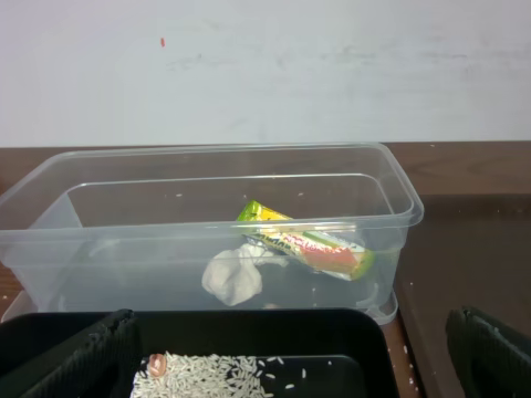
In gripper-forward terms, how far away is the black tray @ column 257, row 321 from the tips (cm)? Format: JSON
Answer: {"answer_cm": 12.5}
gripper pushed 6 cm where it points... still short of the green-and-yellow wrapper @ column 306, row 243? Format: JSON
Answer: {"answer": true}
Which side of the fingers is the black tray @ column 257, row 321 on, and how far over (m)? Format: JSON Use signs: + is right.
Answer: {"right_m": -0.026}
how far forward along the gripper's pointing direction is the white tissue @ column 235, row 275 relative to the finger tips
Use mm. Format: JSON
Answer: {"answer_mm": 146}
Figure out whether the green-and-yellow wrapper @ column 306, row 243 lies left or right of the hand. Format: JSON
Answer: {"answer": "right"}
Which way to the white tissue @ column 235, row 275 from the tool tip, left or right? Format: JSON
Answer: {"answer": "left"}
